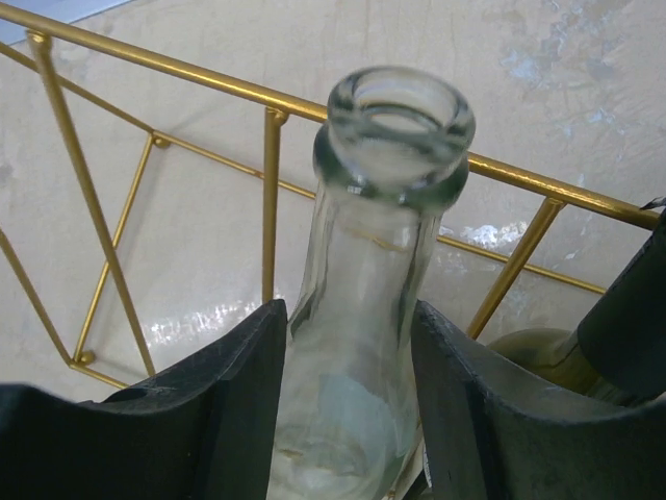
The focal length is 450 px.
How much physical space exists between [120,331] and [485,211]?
0.984ft

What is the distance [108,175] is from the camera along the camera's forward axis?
1.228 ft

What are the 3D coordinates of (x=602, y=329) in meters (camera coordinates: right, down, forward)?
(0.073, 0.021, 0.118)

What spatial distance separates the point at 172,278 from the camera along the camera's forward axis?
362 mm

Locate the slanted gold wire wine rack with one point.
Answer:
[162, 68]

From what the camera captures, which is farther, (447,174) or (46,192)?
(46,192)

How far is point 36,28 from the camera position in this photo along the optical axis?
0.146 m

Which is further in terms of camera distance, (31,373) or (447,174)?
(31,373)

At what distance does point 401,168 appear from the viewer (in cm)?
12.0

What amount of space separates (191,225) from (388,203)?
268 mm

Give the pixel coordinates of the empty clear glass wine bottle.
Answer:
(370, 314)

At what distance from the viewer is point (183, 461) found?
0.059 meters

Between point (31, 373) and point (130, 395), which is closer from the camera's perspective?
point (130, 395)

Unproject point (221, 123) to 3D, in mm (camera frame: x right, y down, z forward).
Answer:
(-87, -99, 358)

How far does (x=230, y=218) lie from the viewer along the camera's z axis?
0.355 metres

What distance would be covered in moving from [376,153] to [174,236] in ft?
0.914

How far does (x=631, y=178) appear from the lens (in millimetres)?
304

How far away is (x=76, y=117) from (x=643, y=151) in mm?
437

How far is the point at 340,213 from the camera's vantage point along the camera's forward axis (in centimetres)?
12.9
